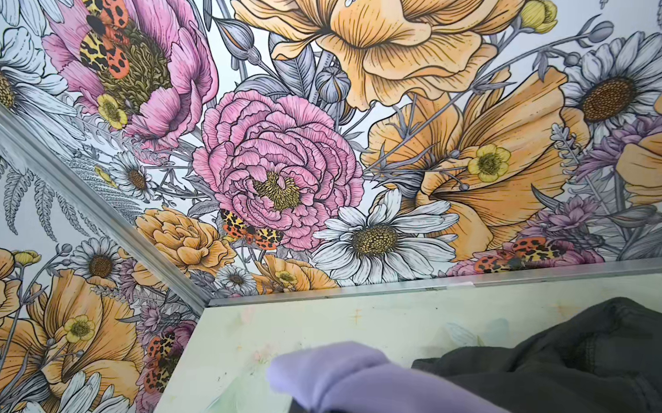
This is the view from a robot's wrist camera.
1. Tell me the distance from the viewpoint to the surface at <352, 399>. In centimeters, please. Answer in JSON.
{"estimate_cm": 8.2}
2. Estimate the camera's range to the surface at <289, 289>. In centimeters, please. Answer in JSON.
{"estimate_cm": 82.2}
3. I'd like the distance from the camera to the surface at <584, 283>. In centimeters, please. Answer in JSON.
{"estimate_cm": 53.0}
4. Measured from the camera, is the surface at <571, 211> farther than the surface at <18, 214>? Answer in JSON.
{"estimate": false}
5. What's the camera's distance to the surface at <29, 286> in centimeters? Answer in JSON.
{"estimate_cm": 57.5}
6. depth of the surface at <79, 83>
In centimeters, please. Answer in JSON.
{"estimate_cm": 52.3}
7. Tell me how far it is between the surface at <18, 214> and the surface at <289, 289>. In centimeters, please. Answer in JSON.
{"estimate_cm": 62.7}
